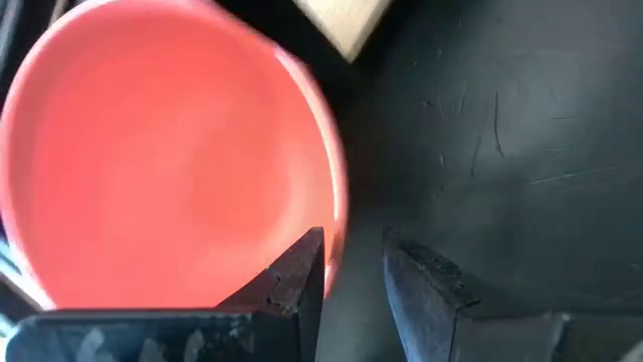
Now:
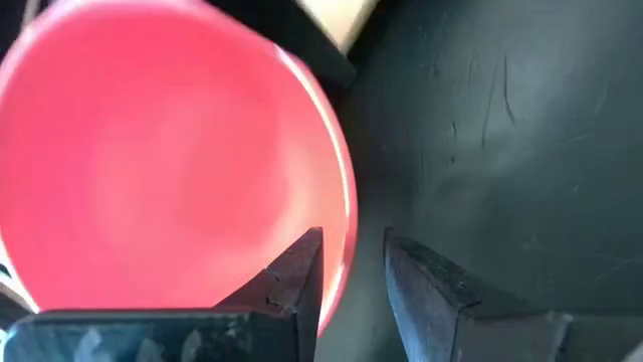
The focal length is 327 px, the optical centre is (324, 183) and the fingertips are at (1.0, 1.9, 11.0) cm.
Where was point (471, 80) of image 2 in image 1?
[463, 115]
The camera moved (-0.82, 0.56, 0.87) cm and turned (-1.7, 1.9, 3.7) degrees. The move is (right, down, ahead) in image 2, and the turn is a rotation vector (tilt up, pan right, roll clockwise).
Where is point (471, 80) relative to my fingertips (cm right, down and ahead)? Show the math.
Match in image 1: (463, 115)
Lens distortion: small
Corrected for the turn = (463, 115) rotated by (1.7, -1.9, -3.7) degrees = (446, 97)
Shift in x = 446 - 471 = -25 px
Pixels from centre = 446 - 324 = 122 px
Depth = (focal length · move right - pixels from centre · move ahead) / shift = (327 · (-0.82) - 122 · 0.87) / (-25) = (-268.14 - 106.14) / (-25) = -374.28 / (-25) = 15.0 cm
Right of the camera = (x - centre x) · depth / focal length = (471 - 324) · 15.0 / 327 = 6.7 cm
Down from the camera = (y - centre y) · depth / focal length = (80 - 183) · 15.0 / 327 = -4.7 cm
Offset = (right, down, depth) - fingertips = (6.7, -4.7, 15.0) - (1.0, 1.9, 11.0) = (5.7, -6.6, 4.0) cm
Would the fingertips close on that exact spot? no
